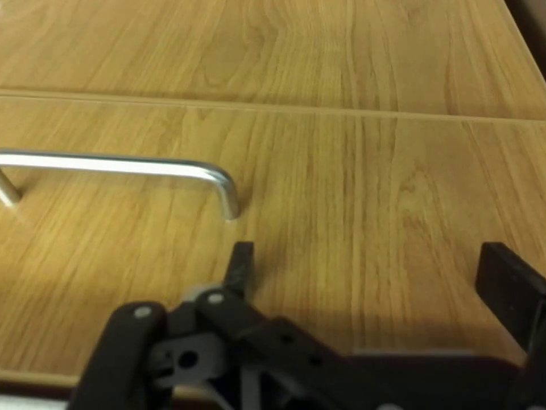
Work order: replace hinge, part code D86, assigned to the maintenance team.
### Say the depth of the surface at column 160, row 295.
About 0.165 m

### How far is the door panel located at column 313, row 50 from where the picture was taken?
About 0.288 m

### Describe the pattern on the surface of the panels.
The panels have a streaky wood grain pattern.

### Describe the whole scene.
Two wood-look panels, separated by a narrow seam, fill most of the view. A shiny metal handle is fixed to the nearer panel on the left. Black gripper parts reach in along the bottom and right edges.

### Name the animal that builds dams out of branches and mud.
The beaver builds dams out of branches and mud.

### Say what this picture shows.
It shows a close-up of wood-look furniture fronts with a metal handle, seen past the black fingers of a gripper.

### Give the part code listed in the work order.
The part code is D86.

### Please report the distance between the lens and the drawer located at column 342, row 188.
About 0.199 m

